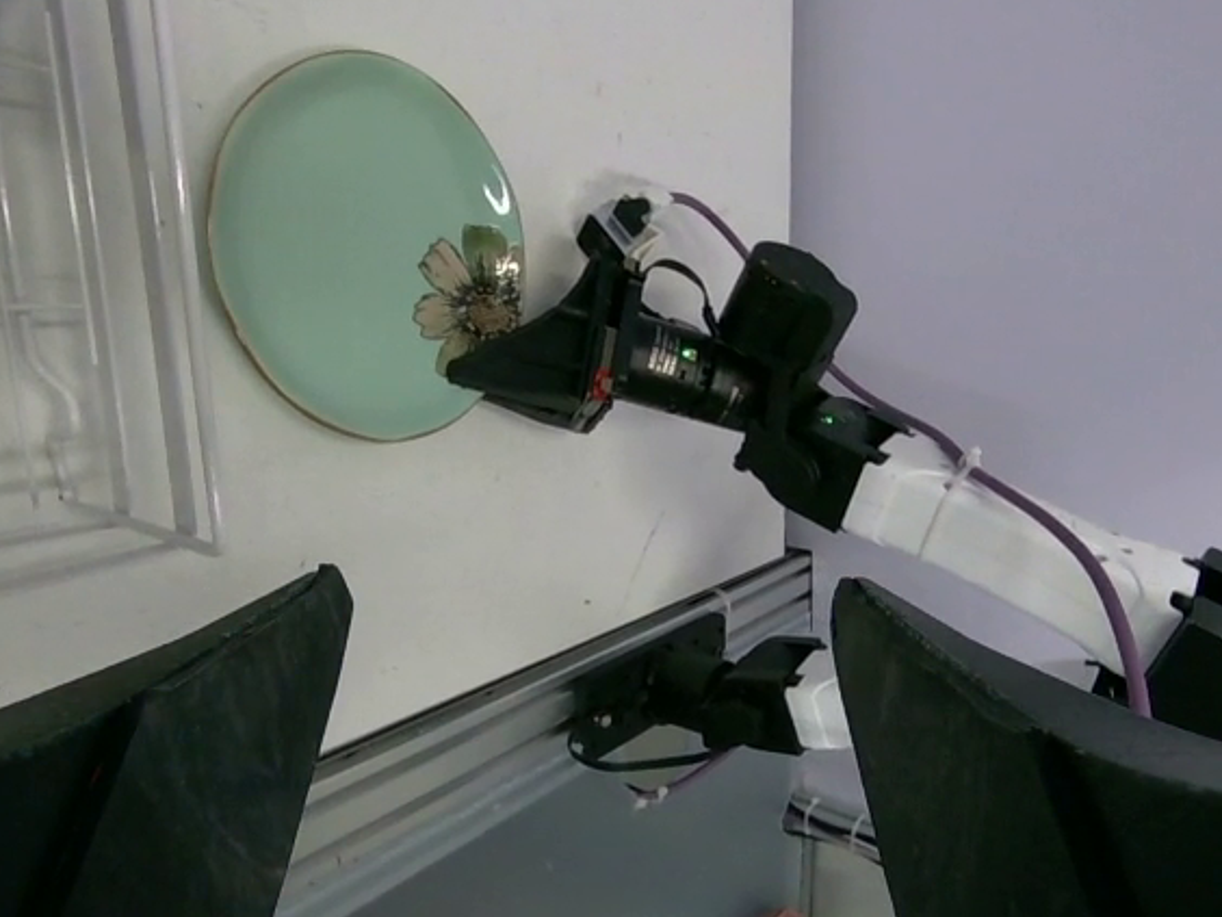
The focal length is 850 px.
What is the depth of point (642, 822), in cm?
73.2
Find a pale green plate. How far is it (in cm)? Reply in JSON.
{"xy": [367, 233], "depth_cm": 45.9}
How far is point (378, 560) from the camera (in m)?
0.49
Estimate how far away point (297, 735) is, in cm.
12.8
